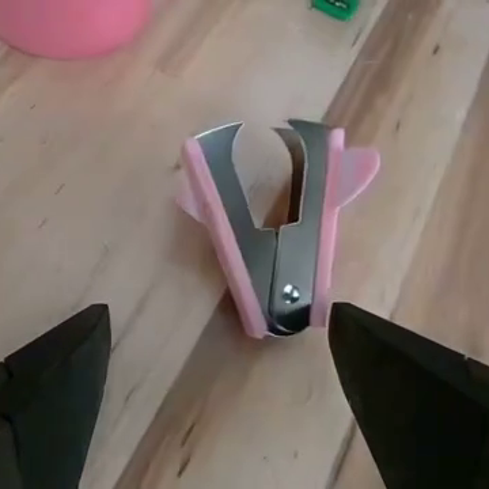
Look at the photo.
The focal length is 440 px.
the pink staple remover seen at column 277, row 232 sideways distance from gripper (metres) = right: 0.014
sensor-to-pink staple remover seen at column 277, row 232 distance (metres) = 0.115
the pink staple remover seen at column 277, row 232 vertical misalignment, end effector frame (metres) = up: 0.018
